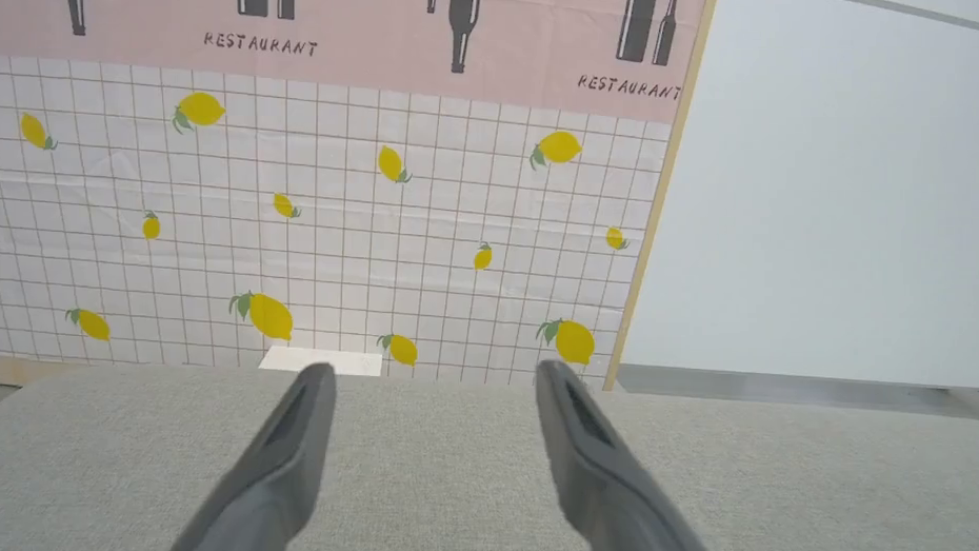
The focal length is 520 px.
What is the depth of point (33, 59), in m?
0.769
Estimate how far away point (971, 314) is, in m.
1.194
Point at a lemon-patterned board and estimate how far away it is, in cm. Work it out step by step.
Location: (259, 306)
Opposite edges: (238, 295), (291, 331)
Size in pixels = sqrt((291 - 238)^2 + (331 - 295)^2) = 64 px
Real size ≈ 11.7 cm
Distance = focal length * real size / size in pixels = 520 * 11.7 / 64 = 95.1 cm
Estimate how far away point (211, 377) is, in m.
0.460
